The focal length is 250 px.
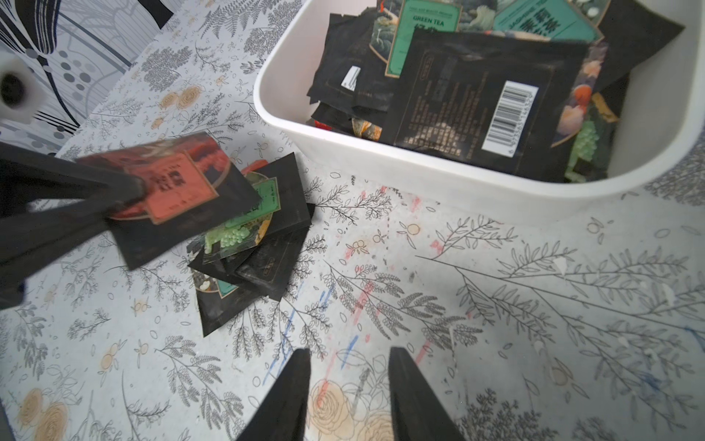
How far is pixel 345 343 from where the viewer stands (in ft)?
0.546

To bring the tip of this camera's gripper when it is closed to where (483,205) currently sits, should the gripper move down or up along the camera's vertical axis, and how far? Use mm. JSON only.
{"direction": "up", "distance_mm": 59}

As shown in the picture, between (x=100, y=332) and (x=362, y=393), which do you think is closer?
(x=362, y=393)

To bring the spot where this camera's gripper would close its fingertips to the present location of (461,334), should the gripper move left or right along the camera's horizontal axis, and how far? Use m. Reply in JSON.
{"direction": "right", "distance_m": 0.067}

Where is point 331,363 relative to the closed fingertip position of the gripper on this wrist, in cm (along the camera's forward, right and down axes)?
(7.0, -1.3, 3.8)

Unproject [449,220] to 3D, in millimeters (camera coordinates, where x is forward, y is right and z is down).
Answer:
(176, 71, 0)

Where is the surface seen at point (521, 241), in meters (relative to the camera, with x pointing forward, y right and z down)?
(0.158, 0.110, 0.013)

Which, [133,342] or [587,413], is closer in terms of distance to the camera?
[587,413]

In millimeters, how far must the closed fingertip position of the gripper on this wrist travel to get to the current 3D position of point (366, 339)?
73

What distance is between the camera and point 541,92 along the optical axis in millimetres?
132

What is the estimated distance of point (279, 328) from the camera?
18.4 cm

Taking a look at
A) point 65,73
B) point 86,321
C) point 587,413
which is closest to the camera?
point 587,413

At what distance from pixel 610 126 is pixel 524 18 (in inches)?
3.06

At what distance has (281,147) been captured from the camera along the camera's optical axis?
0.253m

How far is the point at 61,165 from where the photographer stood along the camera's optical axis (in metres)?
0.130

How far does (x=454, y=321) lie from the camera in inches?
5.99

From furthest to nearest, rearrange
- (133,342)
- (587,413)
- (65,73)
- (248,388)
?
(65,73)
(133,342)
(248,388)
(587,413)

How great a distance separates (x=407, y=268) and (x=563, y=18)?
6.48 inches

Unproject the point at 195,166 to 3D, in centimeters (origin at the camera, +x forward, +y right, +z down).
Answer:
(17.4, -10.8, -3.6)

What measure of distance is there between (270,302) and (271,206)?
2.80 inches

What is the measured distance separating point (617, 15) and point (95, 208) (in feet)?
0.998

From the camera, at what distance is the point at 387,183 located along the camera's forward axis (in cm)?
18.7

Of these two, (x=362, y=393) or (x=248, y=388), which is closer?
(x=362, y=393)

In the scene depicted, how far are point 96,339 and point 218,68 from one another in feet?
1.089

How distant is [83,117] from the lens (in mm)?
466

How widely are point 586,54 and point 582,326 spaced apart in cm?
13.7

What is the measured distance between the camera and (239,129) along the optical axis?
0.933 ft
